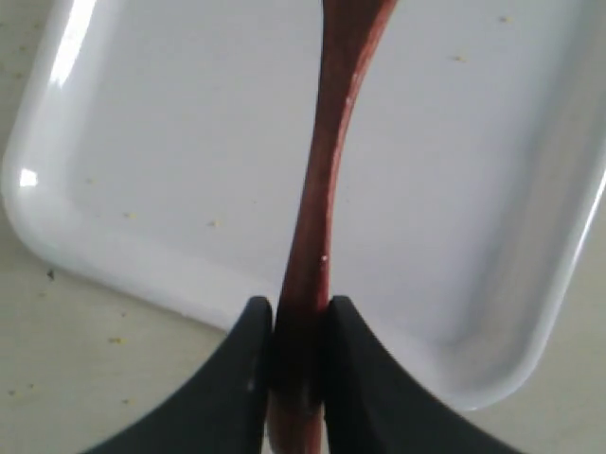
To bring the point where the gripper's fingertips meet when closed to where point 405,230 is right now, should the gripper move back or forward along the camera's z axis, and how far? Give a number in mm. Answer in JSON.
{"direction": "forward", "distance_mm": 49}

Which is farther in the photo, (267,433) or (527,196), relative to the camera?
(527,196)

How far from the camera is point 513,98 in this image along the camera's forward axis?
0.166m

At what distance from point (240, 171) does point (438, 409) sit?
118 mm

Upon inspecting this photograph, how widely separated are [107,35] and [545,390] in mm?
204

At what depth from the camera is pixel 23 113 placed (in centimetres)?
16.7

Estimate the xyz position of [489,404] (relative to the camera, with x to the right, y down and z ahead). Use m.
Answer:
(0.068, 0.071, 0.170)

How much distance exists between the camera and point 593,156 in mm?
157

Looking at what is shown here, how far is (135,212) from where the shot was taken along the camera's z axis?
6.86 inches

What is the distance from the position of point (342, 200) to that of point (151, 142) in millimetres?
74

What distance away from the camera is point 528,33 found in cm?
16.5

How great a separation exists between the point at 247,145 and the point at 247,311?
8.1cm

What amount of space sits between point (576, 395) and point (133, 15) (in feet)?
0.691

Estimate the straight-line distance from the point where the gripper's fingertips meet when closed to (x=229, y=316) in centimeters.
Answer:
5.3

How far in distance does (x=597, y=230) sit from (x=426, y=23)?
0.311ft

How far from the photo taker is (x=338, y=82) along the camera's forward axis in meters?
0.104

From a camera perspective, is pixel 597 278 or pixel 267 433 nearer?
pixel 267 433

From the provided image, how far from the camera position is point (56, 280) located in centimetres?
17.8

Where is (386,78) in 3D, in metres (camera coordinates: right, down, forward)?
(0.031, -0.046, 0.168)

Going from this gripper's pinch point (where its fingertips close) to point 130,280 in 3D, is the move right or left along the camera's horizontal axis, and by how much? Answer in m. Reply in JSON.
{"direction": "left", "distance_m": 0.060}

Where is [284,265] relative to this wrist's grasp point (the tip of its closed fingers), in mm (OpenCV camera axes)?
(-6, -10, 52)

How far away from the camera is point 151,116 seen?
0.568ft

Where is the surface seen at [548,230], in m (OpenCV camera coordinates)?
(0.085, 0.008, 0.161)

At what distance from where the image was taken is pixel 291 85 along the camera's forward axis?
170 mm
